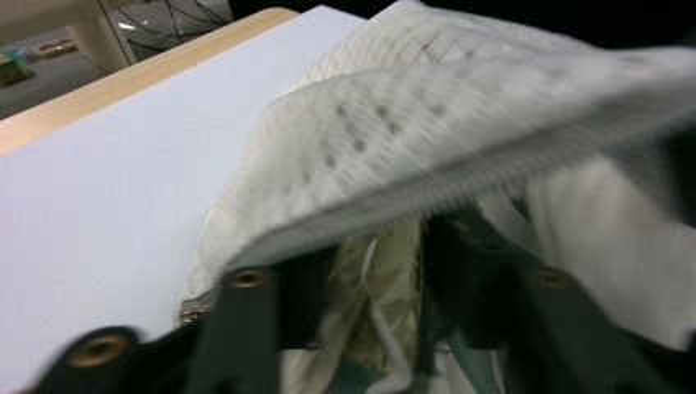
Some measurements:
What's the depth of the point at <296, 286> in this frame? 7.8 cm.
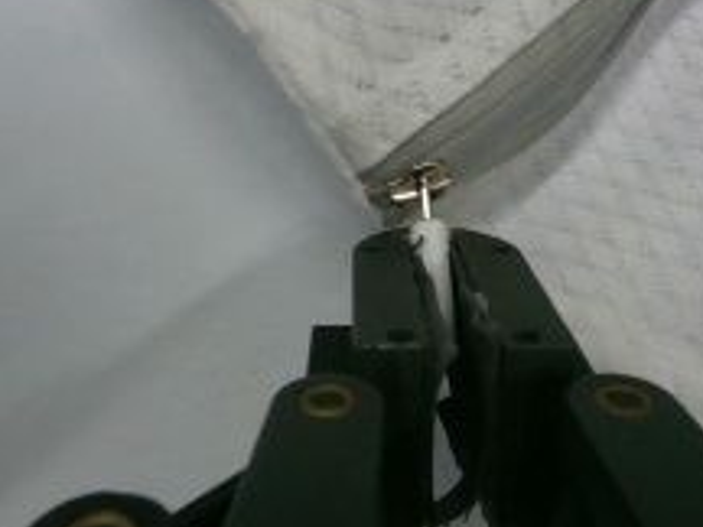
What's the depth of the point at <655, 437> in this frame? 6.2 cm.
